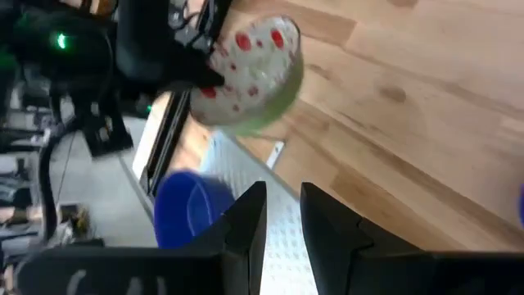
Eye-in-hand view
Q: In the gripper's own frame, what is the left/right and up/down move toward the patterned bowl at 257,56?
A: 0.7 in to the left, then 2.1 in up
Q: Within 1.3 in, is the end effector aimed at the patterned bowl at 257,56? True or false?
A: false
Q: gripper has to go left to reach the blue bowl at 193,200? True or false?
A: true
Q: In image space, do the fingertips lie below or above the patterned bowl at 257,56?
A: below
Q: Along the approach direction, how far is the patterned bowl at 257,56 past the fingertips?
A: 7.6 in
